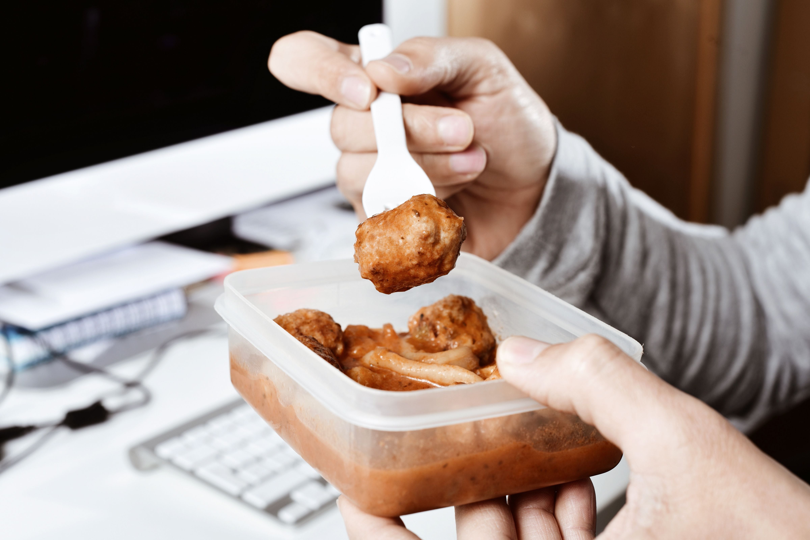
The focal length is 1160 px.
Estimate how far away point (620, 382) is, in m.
0.406
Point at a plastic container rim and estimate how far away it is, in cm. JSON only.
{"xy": [373, 398], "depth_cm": 42.0}
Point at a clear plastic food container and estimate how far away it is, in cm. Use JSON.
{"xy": [414, 422], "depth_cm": 42.3}
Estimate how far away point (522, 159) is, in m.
0.663
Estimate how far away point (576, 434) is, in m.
0.445
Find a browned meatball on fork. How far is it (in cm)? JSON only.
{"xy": [409, 244], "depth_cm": 46.0}
